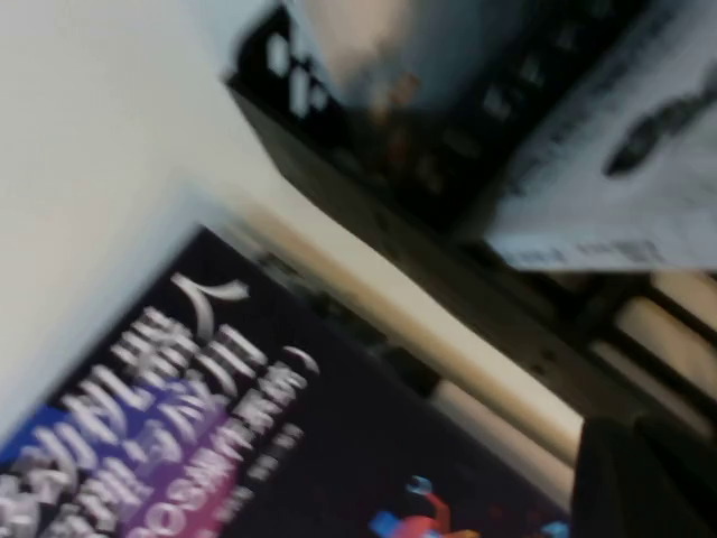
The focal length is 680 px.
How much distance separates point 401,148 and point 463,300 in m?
0.071

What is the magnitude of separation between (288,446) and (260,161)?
0.147m

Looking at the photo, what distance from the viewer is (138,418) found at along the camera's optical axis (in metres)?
0.284

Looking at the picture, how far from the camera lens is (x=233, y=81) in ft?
0.838

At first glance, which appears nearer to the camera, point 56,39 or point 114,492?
point 114,492

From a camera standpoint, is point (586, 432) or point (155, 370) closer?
point (586, 432)

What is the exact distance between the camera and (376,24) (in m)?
0.242

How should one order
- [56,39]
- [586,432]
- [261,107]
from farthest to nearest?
[56,39], [261,107], [586,432]

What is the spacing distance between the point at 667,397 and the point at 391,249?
12.7 cm

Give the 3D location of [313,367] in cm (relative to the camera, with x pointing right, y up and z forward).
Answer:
(-1.8, -3.5, 27.8)

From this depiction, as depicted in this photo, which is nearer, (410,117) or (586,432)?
(586,432)

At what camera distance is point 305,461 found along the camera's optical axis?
26.9 centimetres

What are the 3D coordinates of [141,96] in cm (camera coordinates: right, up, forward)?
(-11.4, 9.9, 36.3)

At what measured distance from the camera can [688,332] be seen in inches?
11.31

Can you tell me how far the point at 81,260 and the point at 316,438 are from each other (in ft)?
0.524

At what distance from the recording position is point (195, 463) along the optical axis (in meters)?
0.275

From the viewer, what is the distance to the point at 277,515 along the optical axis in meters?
0.267

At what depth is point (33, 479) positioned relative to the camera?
0.284m

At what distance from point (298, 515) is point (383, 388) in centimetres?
5.9

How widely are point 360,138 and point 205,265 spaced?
0.086m

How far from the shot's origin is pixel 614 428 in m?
0.108

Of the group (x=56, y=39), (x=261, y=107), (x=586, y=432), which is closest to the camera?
(x=586, y=432)

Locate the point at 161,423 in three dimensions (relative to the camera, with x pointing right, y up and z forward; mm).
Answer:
(-80, -58, 282)
